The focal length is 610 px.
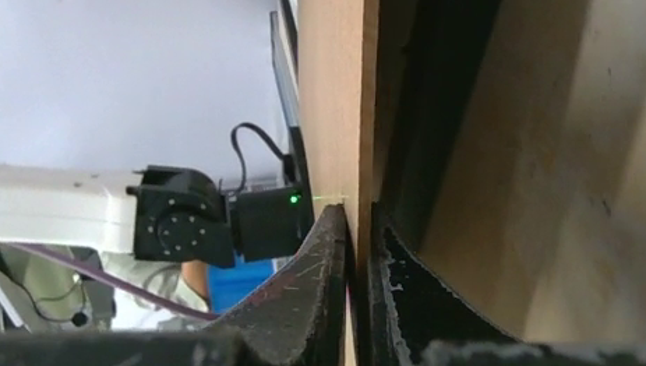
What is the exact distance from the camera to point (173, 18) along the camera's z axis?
729mm

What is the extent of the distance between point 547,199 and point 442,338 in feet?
0.224

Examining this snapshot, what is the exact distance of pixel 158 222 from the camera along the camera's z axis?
1.653ft

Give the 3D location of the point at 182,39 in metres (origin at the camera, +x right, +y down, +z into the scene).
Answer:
(-0.173, -0.177, 0.751)

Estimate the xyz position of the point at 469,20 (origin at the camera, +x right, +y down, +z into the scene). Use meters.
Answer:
(0.039, -0.043, 0.153)

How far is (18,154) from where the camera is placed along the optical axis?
0.822 meters

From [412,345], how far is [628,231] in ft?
0.182

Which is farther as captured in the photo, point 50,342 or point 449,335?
point 449,335

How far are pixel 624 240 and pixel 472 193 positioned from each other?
7.1 centimetres

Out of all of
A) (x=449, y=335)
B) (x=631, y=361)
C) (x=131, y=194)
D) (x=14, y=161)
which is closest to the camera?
(x=631, y=361)

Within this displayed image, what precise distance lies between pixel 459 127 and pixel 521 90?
1.72 inches

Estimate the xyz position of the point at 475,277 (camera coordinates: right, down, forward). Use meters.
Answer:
(0.046, 0.028, 0.182)

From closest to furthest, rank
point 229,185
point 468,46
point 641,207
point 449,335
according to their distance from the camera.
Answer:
point 449,335 < point 641,207 < point 468,46 < point 229,185

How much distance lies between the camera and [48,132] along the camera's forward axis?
80.7cm

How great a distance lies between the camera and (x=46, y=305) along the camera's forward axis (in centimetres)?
96.2

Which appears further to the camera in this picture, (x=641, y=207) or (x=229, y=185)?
(x=229, y=185)

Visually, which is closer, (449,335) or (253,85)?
(449,335)

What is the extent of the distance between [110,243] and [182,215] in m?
0.061

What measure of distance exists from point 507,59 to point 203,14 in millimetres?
645

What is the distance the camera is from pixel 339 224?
5.07 inches

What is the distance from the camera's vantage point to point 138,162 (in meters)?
0.869

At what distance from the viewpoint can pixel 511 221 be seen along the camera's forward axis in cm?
15.1

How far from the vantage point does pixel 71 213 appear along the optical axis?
1.620 ft
